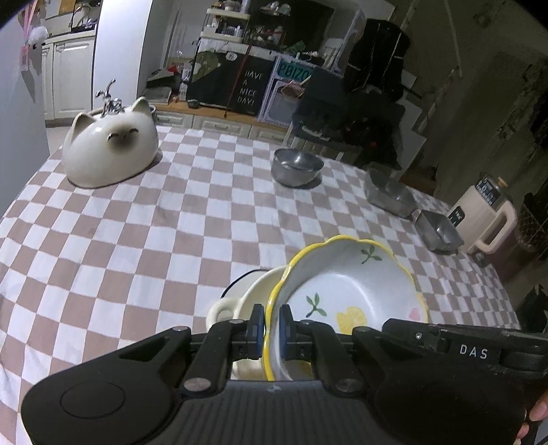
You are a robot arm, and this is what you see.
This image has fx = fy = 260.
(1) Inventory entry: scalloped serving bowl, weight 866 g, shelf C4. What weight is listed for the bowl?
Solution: The listed weight is 866 g.
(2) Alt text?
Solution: A black gripper and a white bowl with a yellow rim above a table with other dishes.
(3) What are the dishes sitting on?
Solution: A checked tablecloth
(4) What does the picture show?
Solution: A wrist or gripper camera view shows a yellow-rimmed bowl with a leaf pattern near black gripper fingers, with a white cat-shaped pot, small grey bowls and a white mug around it.
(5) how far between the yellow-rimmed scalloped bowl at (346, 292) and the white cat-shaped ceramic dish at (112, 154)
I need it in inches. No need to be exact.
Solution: Around 14in
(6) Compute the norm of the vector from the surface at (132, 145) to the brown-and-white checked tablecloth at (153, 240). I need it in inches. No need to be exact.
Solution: Around 6in
